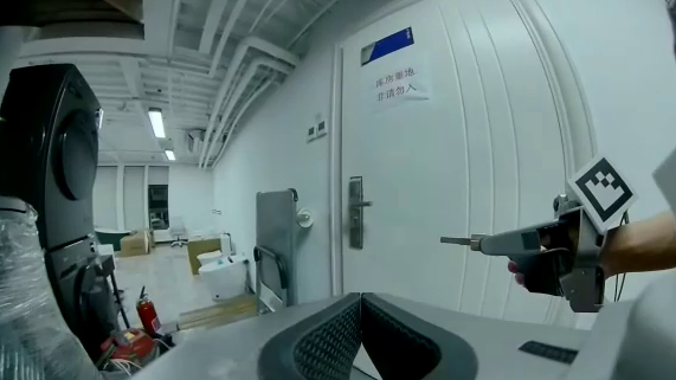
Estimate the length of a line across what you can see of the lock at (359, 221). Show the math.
True size ≈ 33.6 cm
Edges: (359, 176), (359, 249)
Size in the image = 249 − 176 = 73 px
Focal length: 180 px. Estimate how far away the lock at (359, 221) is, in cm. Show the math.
Distance = focal length × true size / size in the image = 180 × 33.6 / 73 = 82.8 cm
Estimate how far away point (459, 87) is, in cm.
51.5
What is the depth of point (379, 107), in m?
0.732
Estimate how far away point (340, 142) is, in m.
0.909
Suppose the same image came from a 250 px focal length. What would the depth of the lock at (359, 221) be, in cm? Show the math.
Distance = focal length × true size / size in the image = 250 × 33.6 / 73 = 115.1 cm
